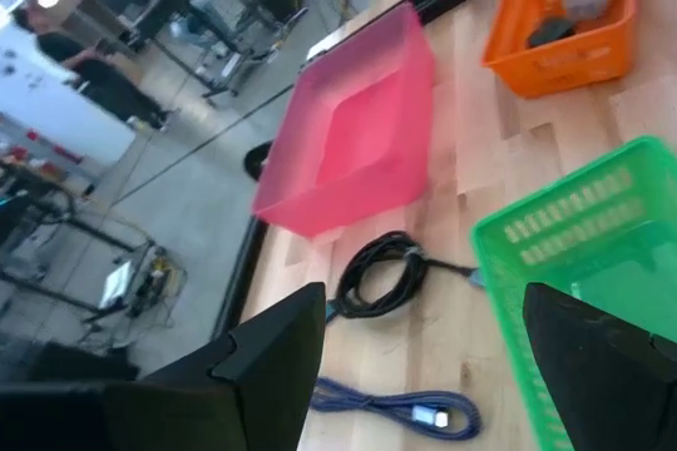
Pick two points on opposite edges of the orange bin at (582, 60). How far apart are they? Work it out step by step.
True size ≈ 11.1 cm
Edge pixels: (485, 48), (632, 48)
Size in the image = 632 - 485 = 147 px
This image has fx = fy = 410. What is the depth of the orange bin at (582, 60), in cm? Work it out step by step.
Distance = focal length * true size / size in the image = 410 * 11.1 / 147 = 31.0 cm
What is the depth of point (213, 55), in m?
3.928
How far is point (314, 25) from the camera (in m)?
3.552
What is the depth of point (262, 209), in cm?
42.4
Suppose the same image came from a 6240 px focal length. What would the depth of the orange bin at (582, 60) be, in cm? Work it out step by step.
Distance = focal length * true size / size in the image = 6240 * 11.1 / 147 = 471.2 cm
